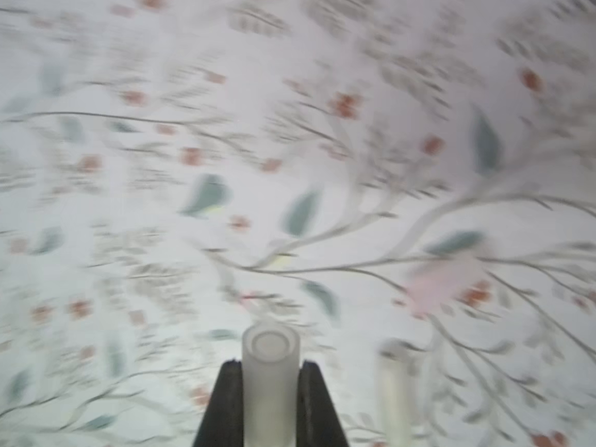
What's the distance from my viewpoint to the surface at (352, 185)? 18.8 centimeters or so.
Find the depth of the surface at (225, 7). Somewhere near 19.4 centimeters.
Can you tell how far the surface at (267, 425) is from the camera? That's 7.5 centimeters.
